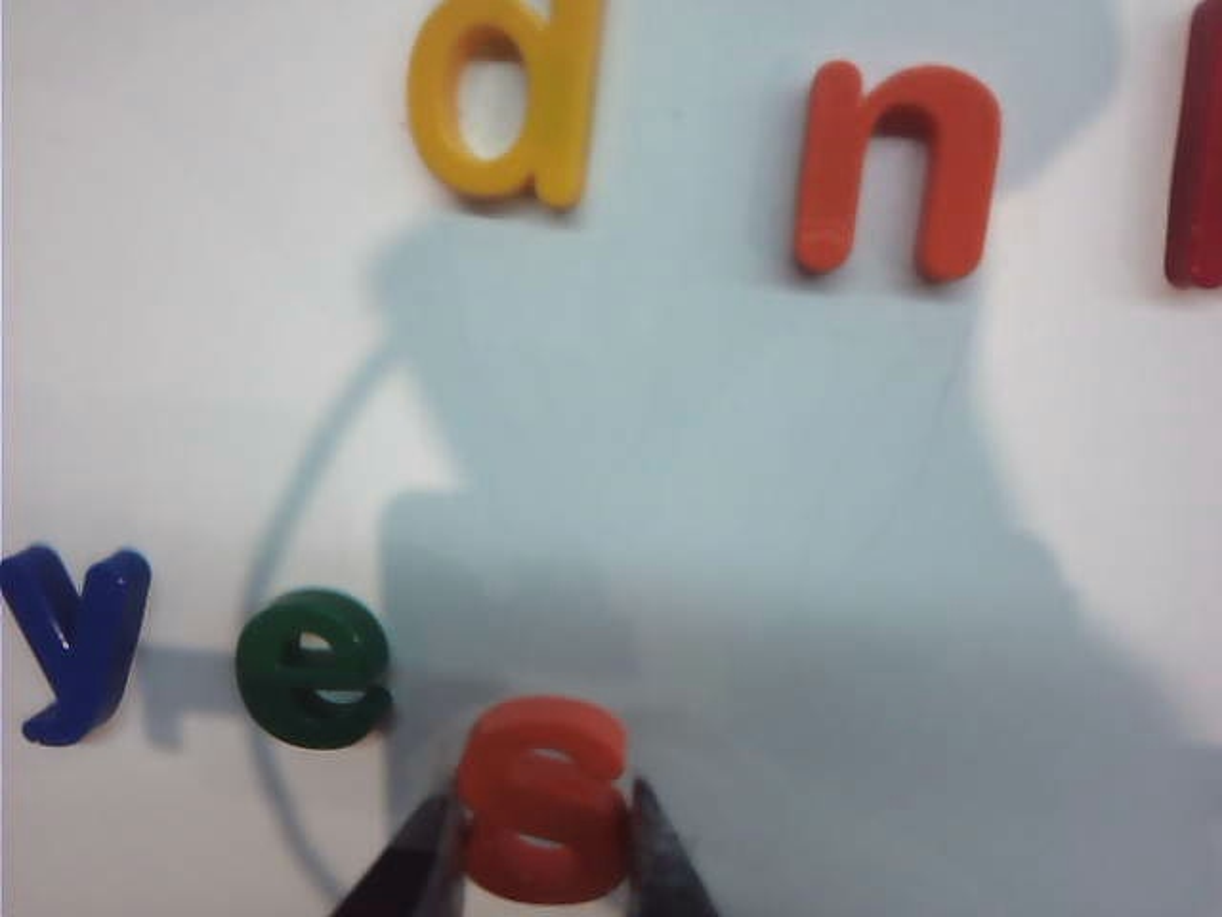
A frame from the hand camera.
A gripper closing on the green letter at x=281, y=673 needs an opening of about one inch.
